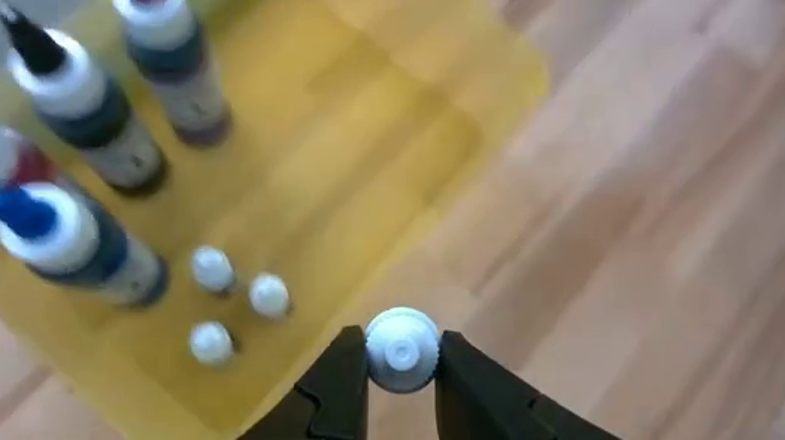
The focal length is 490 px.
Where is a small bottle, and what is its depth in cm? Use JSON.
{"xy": [167, 51], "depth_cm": 19.9}
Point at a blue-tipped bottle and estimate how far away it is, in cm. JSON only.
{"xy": [55, 230], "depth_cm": 16.1}
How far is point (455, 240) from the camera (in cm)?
27.9
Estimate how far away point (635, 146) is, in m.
0.305
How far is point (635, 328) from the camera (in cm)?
27.8
